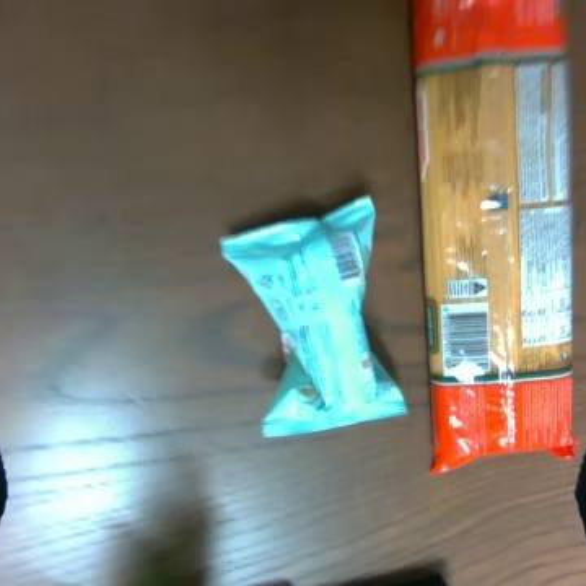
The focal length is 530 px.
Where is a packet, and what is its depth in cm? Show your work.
Pixel: (301, 259)
Edge pixels: (296, 221), (336, 427)
Span in pixels = √((336 - 296)² + (427 - 221)²) = 210 px
True span ≈ 11.7 cm
Distance from the camera = focal length · true span / span in pixels = 530 · 11.7 / 210 = 29.5 cm
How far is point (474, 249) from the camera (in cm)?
30.1
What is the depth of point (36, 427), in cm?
30.4
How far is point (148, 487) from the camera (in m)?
0.319
